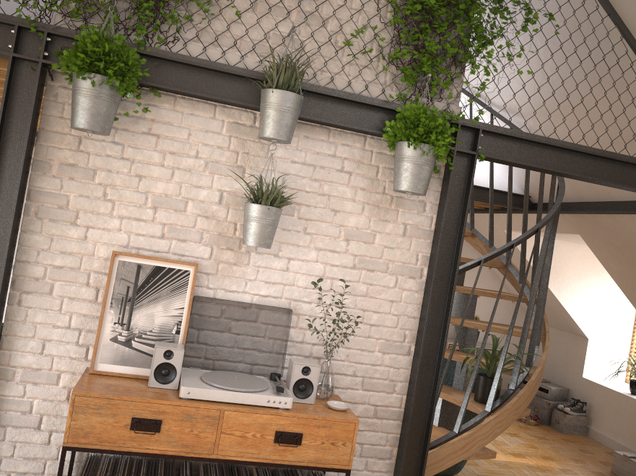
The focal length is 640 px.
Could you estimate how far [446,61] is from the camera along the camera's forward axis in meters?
3.48

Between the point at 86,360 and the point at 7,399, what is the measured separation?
0.39 metres

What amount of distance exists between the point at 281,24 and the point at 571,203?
3.49m

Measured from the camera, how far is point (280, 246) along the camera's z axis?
333 cm

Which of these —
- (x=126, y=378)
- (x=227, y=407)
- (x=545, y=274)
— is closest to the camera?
(x=227, y=407)

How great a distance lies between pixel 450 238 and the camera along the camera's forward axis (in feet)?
11.4

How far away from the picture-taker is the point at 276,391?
302cm

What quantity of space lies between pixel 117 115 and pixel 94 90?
29 centimetres

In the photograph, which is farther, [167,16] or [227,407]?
[167,16]

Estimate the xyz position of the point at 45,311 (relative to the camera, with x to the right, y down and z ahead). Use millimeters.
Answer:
(-1301, 350, 3107)

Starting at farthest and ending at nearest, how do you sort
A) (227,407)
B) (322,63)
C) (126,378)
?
(322,63)
(126,378)
(227,407)

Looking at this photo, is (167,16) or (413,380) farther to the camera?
(413,380)

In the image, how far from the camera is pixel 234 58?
127 inches

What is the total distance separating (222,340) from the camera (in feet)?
10.7

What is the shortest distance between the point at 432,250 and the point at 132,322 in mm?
1596

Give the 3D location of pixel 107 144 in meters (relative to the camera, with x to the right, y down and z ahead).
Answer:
(-1.02, -0.45, 3.13)

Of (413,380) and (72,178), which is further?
(413,380)

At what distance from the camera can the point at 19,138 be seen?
3015 millimetres

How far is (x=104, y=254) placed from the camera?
10.3 ft

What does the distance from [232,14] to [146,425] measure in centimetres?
200

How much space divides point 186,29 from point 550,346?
22.5 ft

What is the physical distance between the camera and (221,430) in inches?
112

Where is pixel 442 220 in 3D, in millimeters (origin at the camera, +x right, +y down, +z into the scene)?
(667, -95, 3414)
